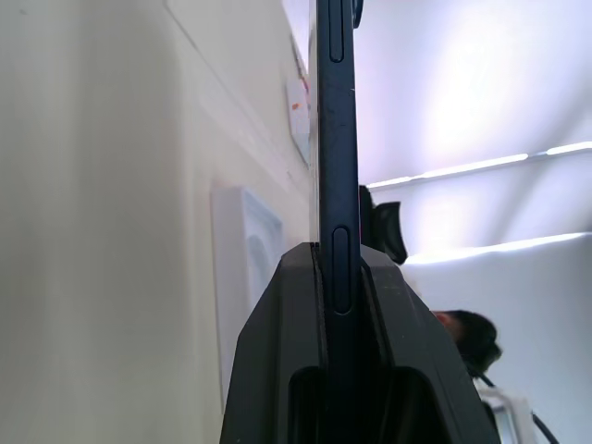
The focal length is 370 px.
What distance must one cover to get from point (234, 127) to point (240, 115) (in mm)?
25

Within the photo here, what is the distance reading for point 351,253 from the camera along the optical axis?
0.074m

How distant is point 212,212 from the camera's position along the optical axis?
0.222m

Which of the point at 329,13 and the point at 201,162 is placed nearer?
the point at 329,13

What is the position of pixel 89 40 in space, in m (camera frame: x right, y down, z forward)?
(-0.081, -0.072, 0.141)

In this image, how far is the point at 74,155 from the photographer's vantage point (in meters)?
0.124

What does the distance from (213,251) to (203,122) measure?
84 mm

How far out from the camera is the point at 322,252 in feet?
0.243

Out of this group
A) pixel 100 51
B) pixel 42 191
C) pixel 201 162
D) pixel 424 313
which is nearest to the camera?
pixel 424 313

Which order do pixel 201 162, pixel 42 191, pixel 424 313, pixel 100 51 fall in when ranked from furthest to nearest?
pixel 201 162, pixel 100 51, pixel 42 191, pixel 424 313

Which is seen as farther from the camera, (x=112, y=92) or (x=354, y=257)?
(x=112, y=92)

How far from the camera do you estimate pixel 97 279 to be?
0.123 m

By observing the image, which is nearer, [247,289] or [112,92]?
[112,92]

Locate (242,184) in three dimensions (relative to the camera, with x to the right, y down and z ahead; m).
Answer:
(-0.042, -0.031, 0.287)

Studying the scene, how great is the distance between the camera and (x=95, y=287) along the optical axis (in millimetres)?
122

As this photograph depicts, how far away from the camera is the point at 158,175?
0.567ft

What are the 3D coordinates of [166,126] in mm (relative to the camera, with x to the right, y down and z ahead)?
(-67, -51, 188)

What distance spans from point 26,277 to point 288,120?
45.9 cm

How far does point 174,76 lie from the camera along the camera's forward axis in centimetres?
20.5

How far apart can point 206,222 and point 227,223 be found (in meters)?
0.013

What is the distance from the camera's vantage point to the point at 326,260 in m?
0.073

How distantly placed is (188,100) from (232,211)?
71mm
